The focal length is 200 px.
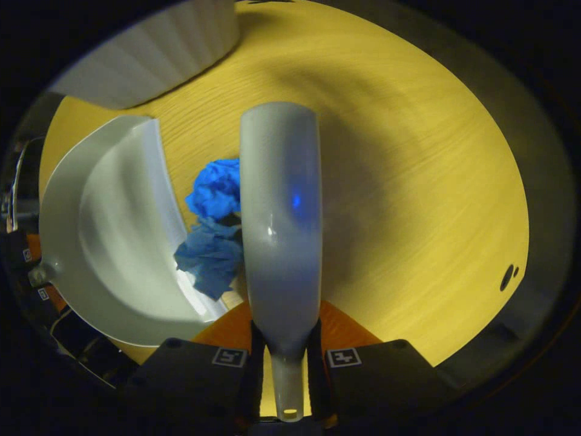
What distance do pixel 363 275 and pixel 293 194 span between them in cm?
11.7

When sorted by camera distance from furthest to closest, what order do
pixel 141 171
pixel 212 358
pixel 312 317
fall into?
pixel 141 171
pixel 312 317
pixel 212 358

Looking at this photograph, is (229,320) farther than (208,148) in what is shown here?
No

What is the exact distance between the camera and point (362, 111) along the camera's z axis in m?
0.14

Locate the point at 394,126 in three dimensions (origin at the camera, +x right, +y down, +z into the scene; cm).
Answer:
(10.1, -10.0, 14.8)

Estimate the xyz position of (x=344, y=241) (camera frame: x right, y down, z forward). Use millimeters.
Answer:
(43, 21, 152)

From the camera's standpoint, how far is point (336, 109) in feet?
0.47

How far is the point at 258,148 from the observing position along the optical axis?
3.20 inches

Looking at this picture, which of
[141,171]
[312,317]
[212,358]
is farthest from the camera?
[141,171]

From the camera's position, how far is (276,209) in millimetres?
83

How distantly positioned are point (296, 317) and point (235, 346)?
0.04 m

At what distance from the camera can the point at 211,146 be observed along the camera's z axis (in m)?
0.14

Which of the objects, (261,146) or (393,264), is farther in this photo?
(393,264)

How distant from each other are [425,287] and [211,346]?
0.21 meters

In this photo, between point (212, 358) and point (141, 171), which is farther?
point (141, 171)

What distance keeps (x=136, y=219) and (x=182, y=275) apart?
7.4cm

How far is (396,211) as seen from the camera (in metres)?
0.15

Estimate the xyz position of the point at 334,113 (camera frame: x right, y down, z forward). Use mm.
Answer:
(39, -102, 143)

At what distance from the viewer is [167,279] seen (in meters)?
0.15

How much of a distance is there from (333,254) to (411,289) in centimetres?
10.2

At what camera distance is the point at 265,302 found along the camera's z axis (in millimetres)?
90

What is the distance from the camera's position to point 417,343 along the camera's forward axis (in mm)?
168

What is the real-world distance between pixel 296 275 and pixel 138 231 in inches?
6.07
